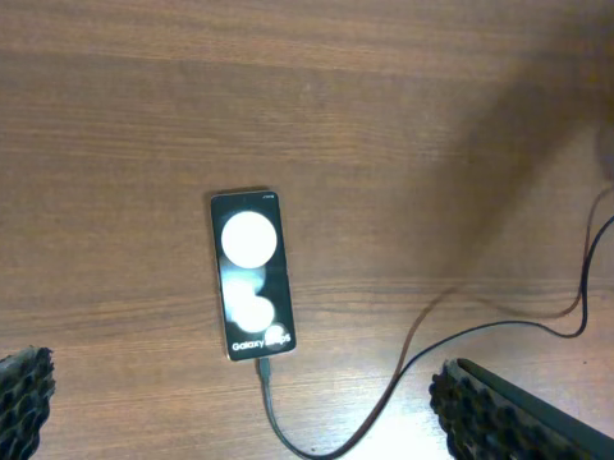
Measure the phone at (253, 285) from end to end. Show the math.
True span ≈ 16.4 cm
Edges: (242, 194), (262, 356)
Span in pixels = √((262 - 242)² + (356 - 194)²) = 163 px
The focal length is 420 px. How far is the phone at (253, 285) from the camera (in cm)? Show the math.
Depth = focal length · true span / span in pixels = 420 · 16.4 / 163 = 42.3 cm
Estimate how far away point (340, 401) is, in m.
0.433
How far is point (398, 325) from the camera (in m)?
0.455
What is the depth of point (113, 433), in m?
0.382
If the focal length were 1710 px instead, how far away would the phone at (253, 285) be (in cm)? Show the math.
Depth = focal length · true span / span in pixels = 1710 · 16.4 / 163 = 172.0 cm
